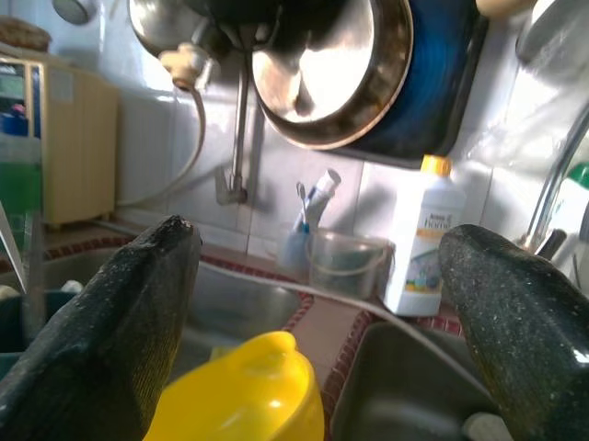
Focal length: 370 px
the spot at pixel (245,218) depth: 69.6 cm.
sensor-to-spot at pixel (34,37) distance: 71.5 cm.
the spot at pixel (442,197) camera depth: 49.0 cm.
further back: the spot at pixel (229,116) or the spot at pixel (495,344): The spot at pixel (229,116).
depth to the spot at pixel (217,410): 23.7 cm.
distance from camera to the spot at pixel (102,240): 66.4 cm.
